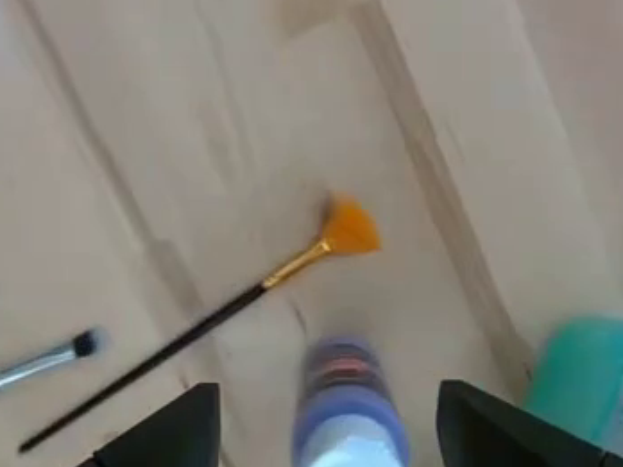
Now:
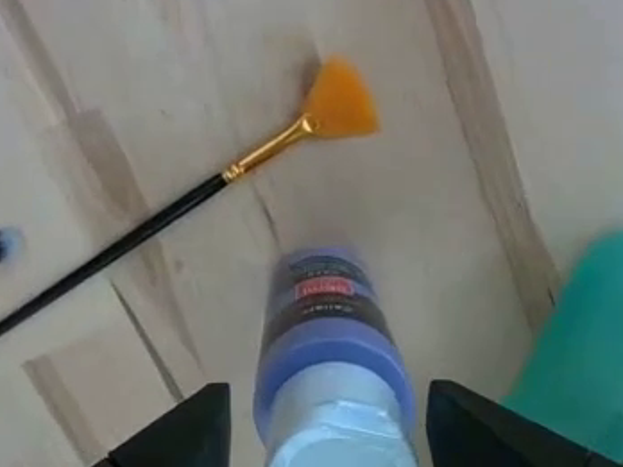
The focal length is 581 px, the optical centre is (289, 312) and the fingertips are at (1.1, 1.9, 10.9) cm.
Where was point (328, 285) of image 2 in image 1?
[345, 364]
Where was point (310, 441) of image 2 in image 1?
[330, 463]
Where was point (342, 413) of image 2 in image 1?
[353, 444]
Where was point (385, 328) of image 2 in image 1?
[388, 395]
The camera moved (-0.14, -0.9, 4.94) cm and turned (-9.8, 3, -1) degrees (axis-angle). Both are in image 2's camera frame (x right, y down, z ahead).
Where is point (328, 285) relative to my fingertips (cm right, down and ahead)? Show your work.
In image 1: (345, 364)
Lens distortion: small
Corrected for the turn = (345, 364) rotated by (9.8, -3, 1) degrees = (314, 265)
Disparity in y = 265 - 285 = -20 px
Pixels from centre = 265 - 312 = -47 px
Depth = (focal length * move down - pixels from centre * move ahead) / disparity = (581 * (-0.9) - (-47) * 4.94) / (-20) = (-522.9 - (-232.18)) / (-20) = -290.72 / (-20) = 14.5 cm
Right of the camera = (x - centre x) * depth / focal length = (328 - 289) * 14.5 / 581 = 1.0 cm
Down from the camera = (y - centre y) * depth / focal length = (285 - 312) * 14.5 / 581 = -0.7 cm
From the fingertips = (right, down, depth) - fingertips = (1.0, -0.7, 14.5) - (1.1, 1.9, 10.9) = (-0.1, -2.6, 3.6) cm
Would closing now pinch that exact spot? no
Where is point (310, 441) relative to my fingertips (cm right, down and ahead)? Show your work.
In image 1: (330, 463)
Lens distortion: small
Corrected for the turn = (330, 463) rotated by (9.8, -3, 1) degrees = (297, 361)
Disparity in y = 361 - 441 = -80 px
Pixels from centre = 361 - 312 = 49 px
Depth = (focal length * move down - pixels from centre * move ahead) / disparity = (581 * (-0.9) - 49 * 4.94) / (-80) = (-522.9 - 242.06) / (-80) = -764.96 / (-80) = 9.6 cm
Right of the camera = (x - centre x) * depth / focal length = (310 - 289) * 9.6 / 581 = 0.3 cm
Down from the camera = (y - centre y) * depth / focal length = (441 - 312) * 9.6 / 581 = 2.1 cm
From the fingertips = (right, down, depth) - fingertips = (0.3, 2.1, 9.6) - (1.1, 1.9, 10.9) = (-0.8, 0.2, -1.3) cm
Would closing now pinch that exact spot? yes
